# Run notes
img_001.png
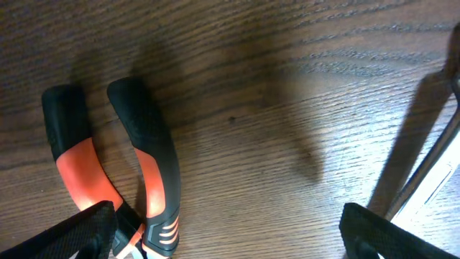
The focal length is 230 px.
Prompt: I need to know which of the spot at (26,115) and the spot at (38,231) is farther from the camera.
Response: spot at (38,231)

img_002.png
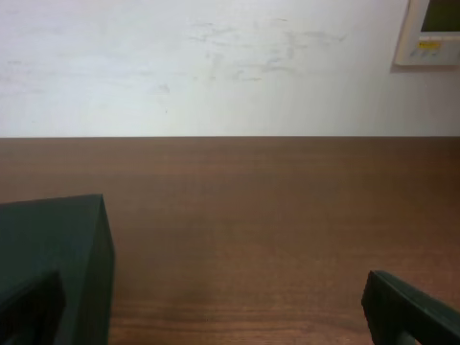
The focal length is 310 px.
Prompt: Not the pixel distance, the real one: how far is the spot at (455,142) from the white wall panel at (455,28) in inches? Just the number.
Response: 8.4

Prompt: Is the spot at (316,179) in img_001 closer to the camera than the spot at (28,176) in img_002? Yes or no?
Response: yes

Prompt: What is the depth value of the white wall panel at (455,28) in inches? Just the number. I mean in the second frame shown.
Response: 21.2

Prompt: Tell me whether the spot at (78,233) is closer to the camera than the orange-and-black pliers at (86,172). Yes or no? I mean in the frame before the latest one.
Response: yes

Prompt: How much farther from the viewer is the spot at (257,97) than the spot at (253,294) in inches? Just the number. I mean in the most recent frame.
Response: 11.4

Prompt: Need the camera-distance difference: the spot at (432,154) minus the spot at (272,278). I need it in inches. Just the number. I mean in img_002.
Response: 10.3

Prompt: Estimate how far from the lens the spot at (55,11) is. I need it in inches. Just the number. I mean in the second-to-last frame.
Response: 3.7

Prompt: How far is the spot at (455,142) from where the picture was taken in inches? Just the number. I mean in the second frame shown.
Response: 24.7

